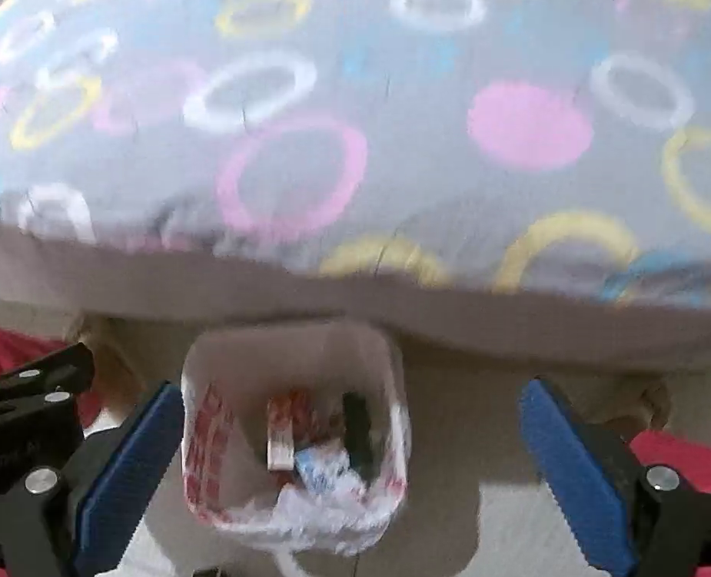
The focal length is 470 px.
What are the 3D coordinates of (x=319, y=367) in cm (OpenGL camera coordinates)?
(-4.5, -9.9, -58.8)

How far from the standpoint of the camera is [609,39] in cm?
38.5

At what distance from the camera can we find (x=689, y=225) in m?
0.27

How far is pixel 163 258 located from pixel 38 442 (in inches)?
10.32

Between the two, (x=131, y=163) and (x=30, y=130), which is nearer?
(x=131, y=163)

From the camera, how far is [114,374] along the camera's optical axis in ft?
2.13

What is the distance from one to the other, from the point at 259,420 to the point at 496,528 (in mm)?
366

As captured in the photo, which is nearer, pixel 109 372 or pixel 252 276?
pixel 252 276

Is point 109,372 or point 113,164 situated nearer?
point 113,164

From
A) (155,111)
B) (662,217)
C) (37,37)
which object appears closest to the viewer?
(662,217)

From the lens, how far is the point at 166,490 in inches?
25.04

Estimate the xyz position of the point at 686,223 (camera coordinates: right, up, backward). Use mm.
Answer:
(234, 42, -273)

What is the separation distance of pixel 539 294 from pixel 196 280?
10.55 inches

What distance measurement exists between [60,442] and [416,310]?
0.28 meters

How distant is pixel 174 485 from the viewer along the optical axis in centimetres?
63.9

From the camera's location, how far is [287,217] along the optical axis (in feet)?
1.01

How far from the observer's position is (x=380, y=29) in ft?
1.32

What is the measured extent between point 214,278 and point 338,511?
0.801 ft

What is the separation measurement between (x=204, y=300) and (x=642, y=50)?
0.51m

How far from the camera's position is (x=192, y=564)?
0.58m

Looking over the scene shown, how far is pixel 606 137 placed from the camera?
1.028 feet

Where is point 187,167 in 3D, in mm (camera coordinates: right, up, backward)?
(-125, 88, -326)

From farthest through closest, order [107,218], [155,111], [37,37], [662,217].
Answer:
[37,37] → [155,111] → [107,218] → [662,217]
